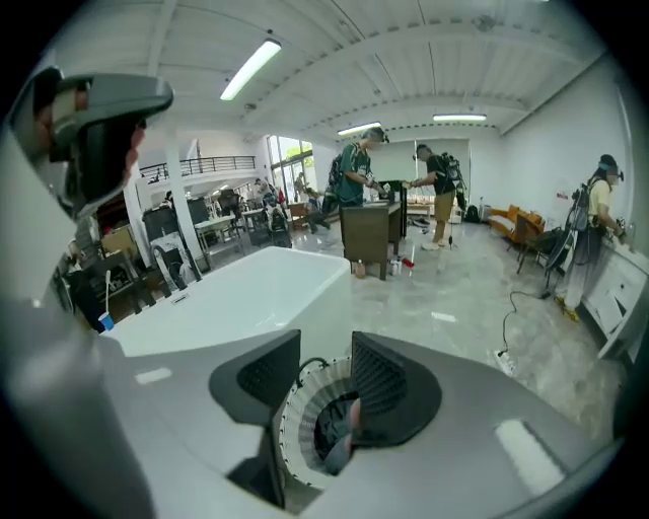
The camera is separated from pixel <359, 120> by 303cm.
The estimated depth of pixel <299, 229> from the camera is 429cm.
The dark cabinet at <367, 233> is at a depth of 147cm.
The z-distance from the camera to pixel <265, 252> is 110cm.
